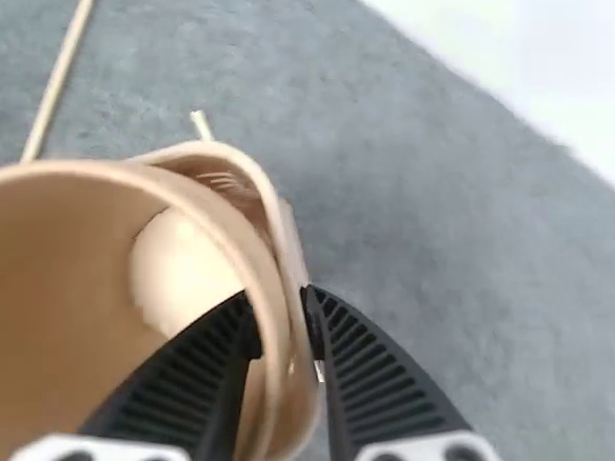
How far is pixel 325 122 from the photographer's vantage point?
0.342 m

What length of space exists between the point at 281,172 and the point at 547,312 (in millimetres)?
232

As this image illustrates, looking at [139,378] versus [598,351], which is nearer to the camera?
[139,378]

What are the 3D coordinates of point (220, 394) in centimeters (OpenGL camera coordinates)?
(-1.7, -3.2, -9.6)

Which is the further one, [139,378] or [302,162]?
[302,162]

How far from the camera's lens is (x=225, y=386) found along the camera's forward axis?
9.8 cm

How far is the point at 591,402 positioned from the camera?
0.366 metres

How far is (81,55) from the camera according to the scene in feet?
1.027

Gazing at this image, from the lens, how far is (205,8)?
34.2 centimetres

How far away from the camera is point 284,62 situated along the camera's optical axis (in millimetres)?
343

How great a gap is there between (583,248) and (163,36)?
0.362 meters

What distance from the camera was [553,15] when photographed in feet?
1.074

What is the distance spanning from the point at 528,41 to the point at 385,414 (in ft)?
1.159

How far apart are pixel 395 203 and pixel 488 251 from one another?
0.083m

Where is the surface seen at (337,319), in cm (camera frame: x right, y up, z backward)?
(0.8, -2.3, -12.3)

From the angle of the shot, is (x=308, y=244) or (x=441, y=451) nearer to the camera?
(x=441, y=451)

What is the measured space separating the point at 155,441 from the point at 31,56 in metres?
0.311

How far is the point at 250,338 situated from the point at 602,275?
1.220ft

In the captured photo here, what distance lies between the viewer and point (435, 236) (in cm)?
34.9

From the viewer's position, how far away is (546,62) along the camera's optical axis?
35.9 centimetres

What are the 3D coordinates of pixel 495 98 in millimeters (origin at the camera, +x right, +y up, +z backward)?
(156, 110, -389)
